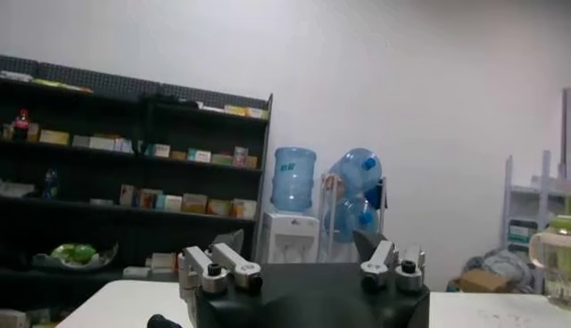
viewer distance to the point at (x=412, y=167): 2.3 m
the point at (x=490, y=258) or the point at (x=109, y=108) farther away: The point at (x=490, y=258)
the point at (x=328, y=184) depth value: 1.9 m
depth to the point at (x=435, y=87): 2.4 m
the point at (x=269, y=65) z-depth: 2.1 m
